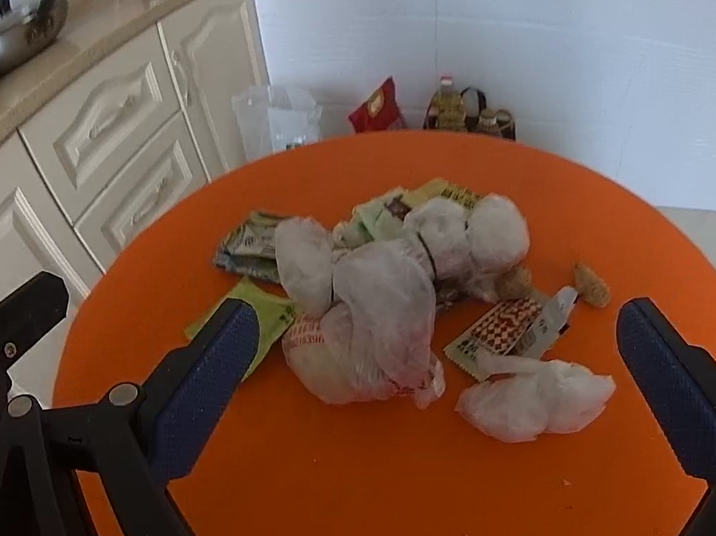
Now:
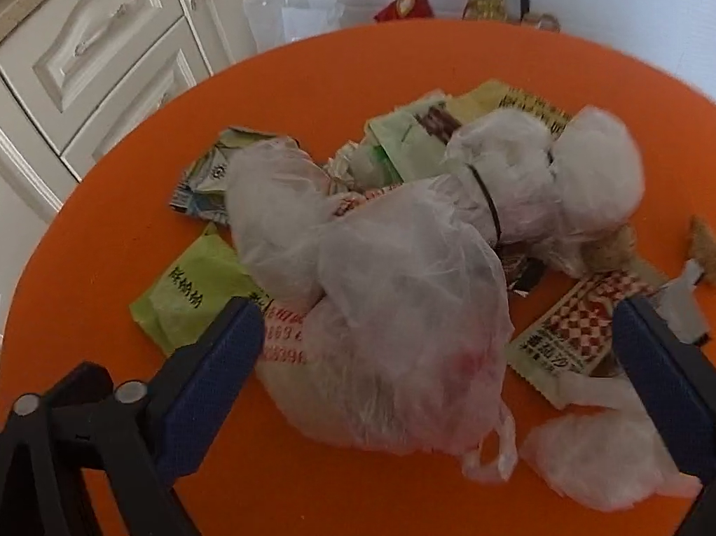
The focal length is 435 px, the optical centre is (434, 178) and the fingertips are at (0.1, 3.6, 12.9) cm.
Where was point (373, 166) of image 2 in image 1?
[358, 235]
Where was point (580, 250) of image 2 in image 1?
[494, 285]
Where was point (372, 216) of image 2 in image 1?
[360, 256]
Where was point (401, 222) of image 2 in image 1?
[376, 257]
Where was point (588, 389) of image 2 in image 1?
[495, 362]
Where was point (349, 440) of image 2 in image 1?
[350, 389]
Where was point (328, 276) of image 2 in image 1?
[339, 286]
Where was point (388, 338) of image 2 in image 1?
[372, 324]
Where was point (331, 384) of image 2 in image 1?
[340, 354]
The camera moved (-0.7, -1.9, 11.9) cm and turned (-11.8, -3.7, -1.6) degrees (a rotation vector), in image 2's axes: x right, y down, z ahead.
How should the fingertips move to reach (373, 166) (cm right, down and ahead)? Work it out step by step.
Match in image 1: (358, 235)
Lens distortion: too large to triangulate
Depth by eye: about 20.1 cm
Right of the camera = (x - centre x) * depth / focal length = (373 - 434) * 20.1 / 435 = -2.8 cm
Down from the camera = (y - centre y) * depth / focal length = (166 - 178) * 20.1 / 435 = -0.6 cm
Offset = (right, down, depth) - fingertips = (-2.8, -0.6, 20.1) - (0.1, 3.6, 12.9) = (-2.9, -4.2, 7.2) cm
Between the fingers? no
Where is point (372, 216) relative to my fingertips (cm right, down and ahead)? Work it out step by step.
Match in image 1: (360, 256)
Lens distortion: small
Corrected for the turn = (360, 256) rotated by (11.8, 3.7, 1.6) degrees = (389, 164)
Disparity in y = 164 - 216 = -52 px
Pixels from centre = 164 - 178 = -14 px
Depth = (focal length * move down - pixels from centre * move ahead) / disparity = (435 * (-1.9) - (-14) * 11.9) / (-52) = (-826.5 - (-166.6)) / (-52) = -659.9 / (-52) = 12.7 cm
Right of the camera = (x - centre x) * depth / focal length = (372 - 434) * 12.7 / 435 = -1.8 cm
Down from the camera = (y - centre y) * depth / focal length = (216 - 178) * 12.7 / 435 = 1.1 cm
Offset = (right, down, depth) - fingertips = (-1.8, 1.1, 12.7) - (0.1, 3.6, 12.9) = (-1.9, -2.5, -0.2) cm
Between the fingers? no
